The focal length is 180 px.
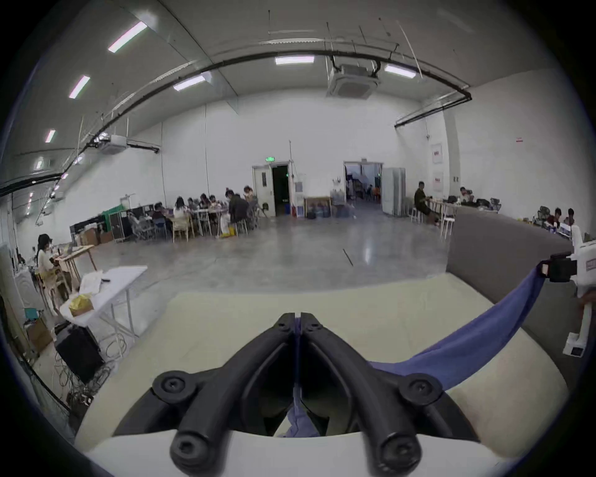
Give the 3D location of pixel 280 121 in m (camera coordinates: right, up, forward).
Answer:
(-0.671, 4.574, 5.833)

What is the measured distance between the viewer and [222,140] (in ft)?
19.48

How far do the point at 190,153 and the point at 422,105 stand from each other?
10802 mm

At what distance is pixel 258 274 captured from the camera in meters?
2.39

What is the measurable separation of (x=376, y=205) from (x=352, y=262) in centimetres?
600.6

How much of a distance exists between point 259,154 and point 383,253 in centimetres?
568.3

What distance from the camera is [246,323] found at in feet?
2.51

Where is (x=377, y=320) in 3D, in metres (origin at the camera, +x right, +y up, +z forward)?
(0.371, -0.376, 0.716)

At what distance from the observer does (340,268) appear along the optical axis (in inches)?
95.42

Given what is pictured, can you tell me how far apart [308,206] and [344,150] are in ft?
9.00

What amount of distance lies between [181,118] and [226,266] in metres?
7.56

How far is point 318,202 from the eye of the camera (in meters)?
6.29

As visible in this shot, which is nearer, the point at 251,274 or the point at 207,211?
the point at 251,274

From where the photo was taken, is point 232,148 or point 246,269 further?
point 232,148

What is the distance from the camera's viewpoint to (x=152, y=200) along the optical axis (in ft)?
20.86

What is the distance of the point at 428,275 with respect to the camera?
1.98 meters

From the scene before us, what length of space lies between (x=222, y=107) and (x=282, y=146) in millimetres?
3200

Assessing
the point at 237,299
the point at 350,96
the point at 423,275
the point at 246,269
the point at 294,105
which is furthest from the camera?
the point at 294,105

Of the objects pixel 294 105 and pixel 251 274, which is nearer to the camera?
pixel 251 274

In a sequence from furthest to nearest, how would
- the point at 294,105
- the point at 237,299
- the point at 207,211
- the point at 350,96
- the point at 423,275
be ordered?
1. the point at 294,105
2. the point at 207,211
3. the point at 350,96
4. the point at 423,275
5. the point at 237,299

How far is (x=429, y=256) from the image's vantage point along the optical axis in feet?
8.31

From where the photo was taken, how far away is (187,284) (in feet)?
6.85

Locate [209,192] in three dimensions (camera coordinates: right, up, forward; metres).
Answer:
(-3.639, 1.942, 6.496)
